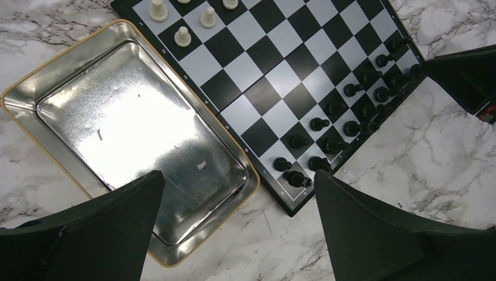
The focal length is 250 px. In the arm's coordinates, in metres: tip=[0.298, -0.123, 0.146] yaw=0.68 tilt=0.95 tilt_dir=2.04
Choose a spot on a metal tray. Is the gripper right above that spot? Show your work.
Metal tray: at (134, 140)
Spot straight below the gripper: (208, 166)
Offset right in the picture ≈ -0.073 m
Offset up in the picture ≈ 0.027 m
Picture right, in the arm's axes = (cos(yaw), sin(yaw)) = (cos(0.68), sin(0.68)) = (0.778, 0.629)
Picture up, in the arm's axes = (-sin(yaw), cos(yaw)) = (-0.629, 0.778)
Move = offset right × picture right + offset up × picture up = -0.073 × (0.778, 0.629) + 0.027 × (-0.629, 0.778) = (-0.074, -0.025) m
Target = tip + move = (0.298, -0.123) + (-0.074, -0.025) = (0.224, -0.148) m
Distance to move = √((-0.074)² + (-0.025)²) = 0.078 m
Lined up (within 0.02 m)? 0.078 ≥ 0.02, so no
